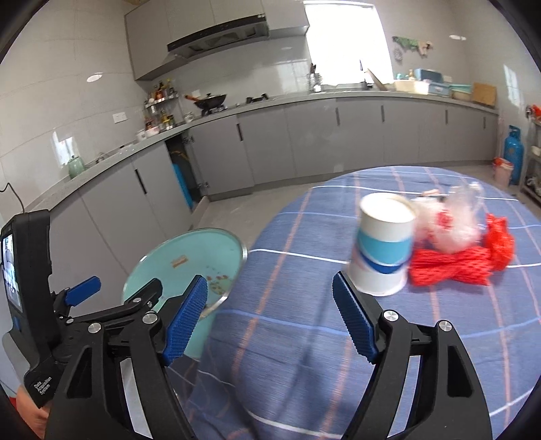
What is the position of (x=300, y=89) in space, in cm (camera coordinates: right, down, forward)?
(34.3, -138.5, 185.2)

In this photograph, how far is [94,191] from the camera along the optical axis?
25.39 inches

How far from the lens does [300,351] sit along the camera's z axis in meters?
0.149

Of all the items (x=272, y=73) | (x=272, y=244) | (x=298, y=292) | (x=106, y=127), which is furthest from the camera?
(x=272, y=73)

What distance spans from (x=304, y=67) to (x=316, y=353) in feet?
7.705

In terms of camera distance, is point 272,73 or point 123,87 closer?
point 123,87

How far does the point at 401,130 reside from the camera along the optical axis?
58.80 inches

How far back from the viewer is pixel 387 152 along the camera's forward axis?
1627 mm

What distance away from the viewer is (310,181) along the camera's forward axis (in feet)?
6.020

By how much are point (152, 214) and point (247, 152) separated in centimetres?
98.0

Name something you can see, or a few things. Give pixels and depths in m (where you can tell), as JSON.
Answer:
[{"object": "blue gas cylinder", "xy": [512, 149]}, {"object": "red net", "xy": [456, 260]}, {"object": "clear crumpled bag", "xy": [453, 216]}, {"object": "blue checked tablecloth", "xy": [304, 338], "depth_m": 0.159}]

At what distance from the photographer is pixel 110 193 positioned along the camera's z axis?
0.740 meters

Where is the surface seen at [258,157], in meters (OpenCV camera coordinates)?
(-0.078, -0.553, 1.734)

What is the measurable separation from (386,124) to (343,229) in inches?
69.48

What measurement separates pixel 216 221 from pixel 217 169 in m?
0.483

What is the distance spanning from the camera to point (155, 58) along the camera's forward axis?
4.426ft

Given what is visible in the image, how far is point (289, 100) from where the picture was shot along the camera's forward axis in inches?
56.69

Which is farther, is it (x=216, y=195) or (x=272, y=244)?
(x=216, y=195)
